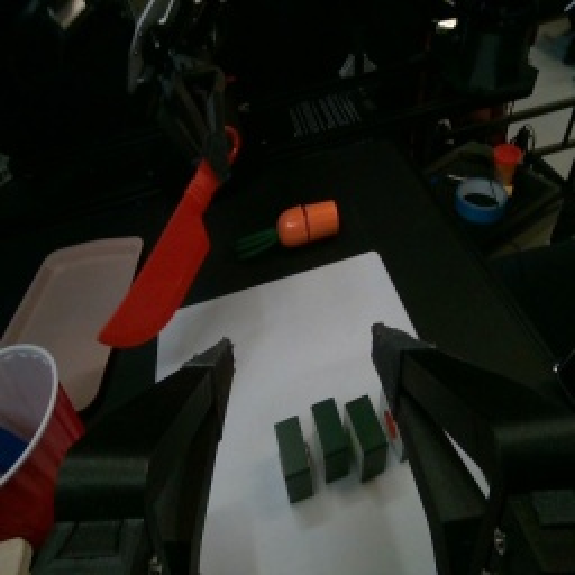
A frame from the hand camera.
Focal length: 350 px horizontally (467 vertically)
**By what amount is pixel (463, 250) deeper than pixel (396, 445)? Use m.**
0.129

**By what amount is the board at (338, 293) deeper than the sushi at (338, 439)? Use m.**
0.130

**By what amount is pixel (97, 259) deeper than pixel (373, 317)? Use m.**
0.141

**By what amount is pixel (515, 349) deeper than pixel (61, 502)? Use m.**
0.242

**How far is pixel (270, 358) from where the picture was taken? Use m.**
0.343

**In three-dimensional space, how far apart are the board at (338, 293) and the sushi at (338, 439)? Use m.**
0.153

**If you measured straight from pixel (270, 358) to pixel (515, 349) with a ruler, what would you get? Use m.**
0.226

